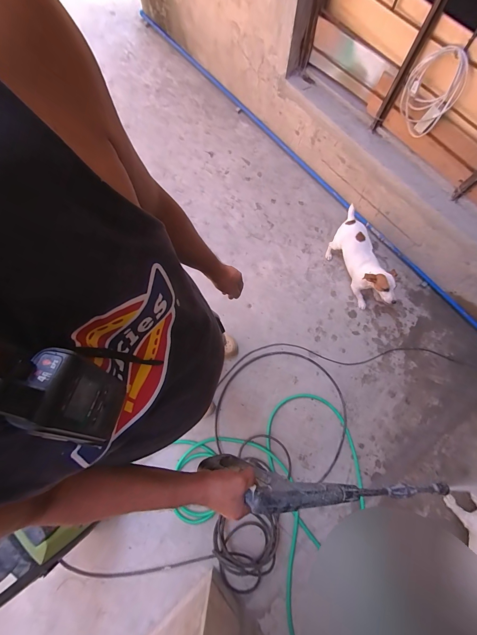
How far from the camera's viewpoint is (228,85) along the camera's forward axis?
1.849 metres

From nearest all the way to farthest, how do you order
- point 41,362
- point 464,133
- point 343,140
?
1. point 41,362
2. point 464,133
3. point 343,140

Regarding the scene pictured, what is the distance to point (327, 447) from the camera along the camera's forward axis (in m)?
1.353

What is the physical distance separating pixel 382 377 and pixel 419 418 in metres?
0.255

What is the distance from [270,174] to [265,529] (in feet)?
6.382

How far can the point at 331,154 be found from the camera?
5.163ft

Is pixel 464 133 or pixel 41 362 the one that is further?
pixel 464 133

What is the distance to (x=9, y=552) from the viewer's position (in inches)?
33.57

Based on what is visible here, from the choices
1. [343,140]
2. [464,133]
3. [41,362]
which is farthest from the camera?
[343,140]

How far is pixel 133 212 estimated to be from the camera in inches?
9.32

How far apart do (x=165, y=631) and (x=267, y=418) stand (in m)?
0.869

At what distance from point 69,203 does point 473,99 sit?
4.906 ft

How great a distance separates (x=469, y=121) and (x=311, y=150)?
30.27 inches

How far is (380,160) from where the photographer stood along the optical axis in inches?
57.46

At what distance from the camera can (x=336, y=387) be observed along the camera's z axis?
144.3 centimetres

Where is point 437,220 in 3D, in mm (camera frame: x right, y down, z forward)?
(941, -460, 1330)

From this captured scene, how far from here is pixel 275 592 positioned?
1.163 metres

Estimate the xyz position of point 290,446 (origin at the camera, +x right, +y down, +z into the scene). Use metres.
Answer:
(0.250, 0.622, 1.350)

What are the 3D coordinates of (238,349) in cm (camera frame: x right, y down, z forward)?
(-0.1, 17.2, 150.2)

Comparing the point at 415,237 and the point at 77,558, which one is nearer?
the point at 77,558

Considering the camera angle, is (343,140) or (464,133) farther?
(343,140)

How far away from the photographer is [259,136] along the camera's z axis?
1861 millimetres

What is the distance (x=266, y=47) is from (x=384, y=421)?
6.542 ft
